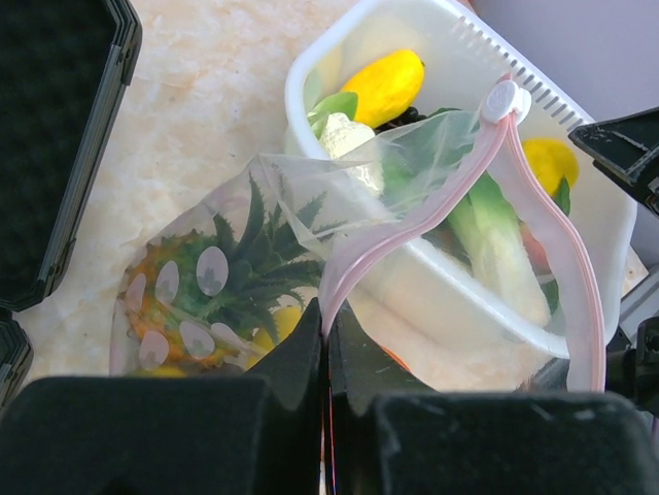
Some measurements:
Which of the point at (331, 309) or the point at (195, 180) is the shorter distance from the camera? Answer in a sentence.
It's the point at (331, 309).
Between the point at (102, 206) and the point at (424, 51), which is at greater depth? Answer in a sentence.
The more distant is the point at (424, 51).
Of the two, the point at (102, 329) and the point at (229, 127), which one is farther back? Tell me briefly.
Probably the point at (229, 127).
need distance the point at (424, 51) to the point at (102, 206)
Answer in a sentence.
I get 36.6 cm.
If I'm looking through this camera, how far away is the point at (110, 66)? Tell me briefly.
Somewhere near 26.0 cm.
